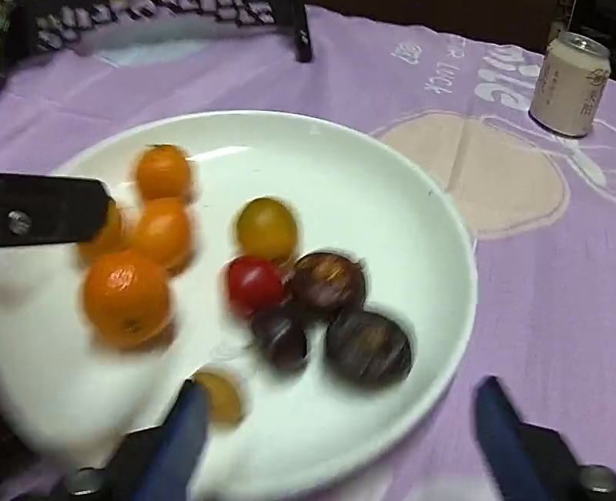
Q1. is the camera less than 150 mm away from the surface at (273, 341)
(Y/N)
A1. N

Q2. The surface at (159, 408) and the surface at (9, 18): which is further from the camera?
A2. the surface at (9, 18)

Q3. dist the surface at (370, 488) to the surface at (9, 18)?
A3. roughly 600 mm

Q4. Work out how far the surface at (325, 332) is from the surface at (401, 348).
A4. roughly 34 mm

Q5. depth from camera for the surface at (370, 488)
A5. roughly 179 mm

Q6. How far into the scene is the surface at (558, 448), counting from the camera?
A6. roughly 80 mm

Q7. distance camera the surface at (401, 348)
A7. roughly 196 mm

